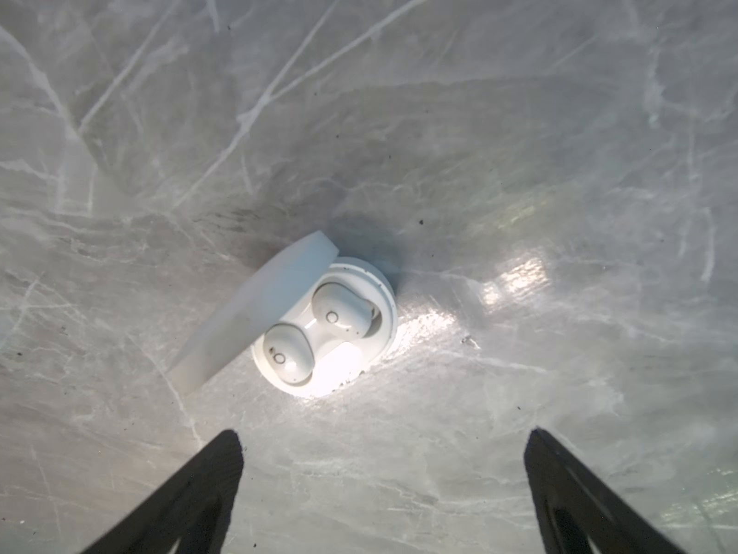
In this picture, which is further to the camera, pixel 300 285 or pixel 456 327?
pixel 456 327

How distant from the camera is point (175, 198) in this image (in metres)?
0.12

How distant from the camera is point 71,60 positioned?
0.353 ft

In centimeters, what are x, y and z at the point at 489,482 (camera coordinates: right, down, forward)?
(6.0, 9.6, 15.5)

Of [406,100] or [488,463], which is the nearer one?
[406,100]

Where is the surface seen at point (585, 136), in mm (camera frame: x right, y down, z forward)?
(72, -44, 98)

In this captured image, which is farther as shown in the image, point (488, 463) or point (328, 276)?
point (488, 463)

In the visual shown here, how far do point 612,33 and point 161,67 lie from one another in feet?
0.47

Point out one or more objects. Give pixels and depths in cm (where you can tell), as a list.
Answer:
- lid (258,311)
- white case (384,300): 10.4 cm

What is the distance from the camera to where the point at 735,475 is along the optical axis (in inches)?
5.47

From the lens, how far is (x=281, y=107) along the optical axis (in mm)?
105

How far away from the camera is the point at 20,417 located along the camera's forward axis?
17.0cm

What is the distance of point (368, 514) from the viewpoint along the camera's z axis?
0.17 m

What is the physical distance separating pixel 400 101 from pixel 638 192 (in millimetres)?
87

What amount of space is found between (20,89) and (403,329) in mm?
161

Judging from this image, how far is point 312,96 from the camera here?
0.10 meters

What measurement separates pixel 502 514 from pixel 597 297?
119 millimetres

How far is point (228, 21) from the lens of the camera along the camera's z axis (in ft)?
0.32
